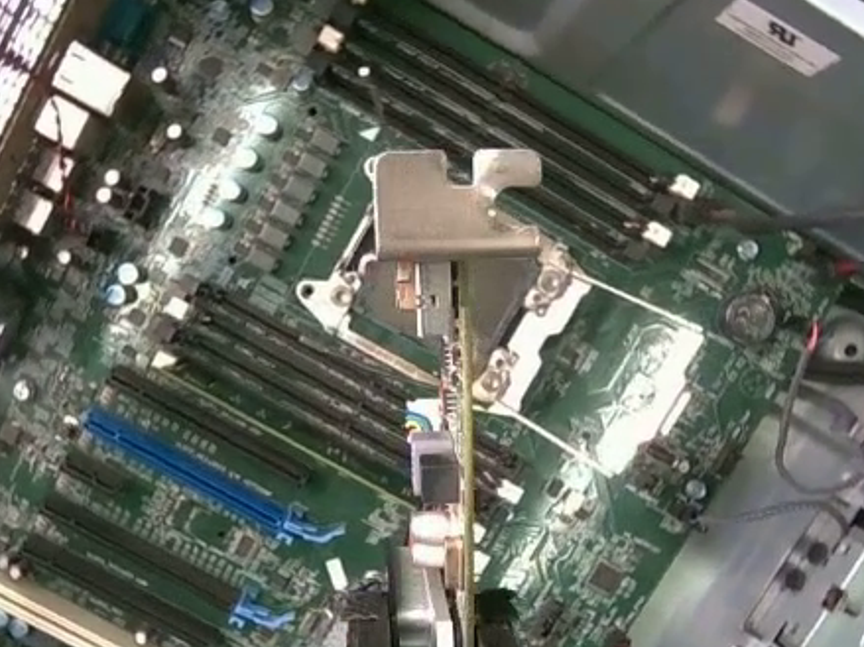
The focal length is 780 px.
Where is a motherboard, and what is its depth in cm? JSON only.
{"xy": [170, 500], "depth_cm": 32.3}
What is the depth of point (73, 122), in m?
0.277
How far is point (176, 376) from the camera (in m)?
0.313
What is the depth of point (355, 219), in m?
0.309
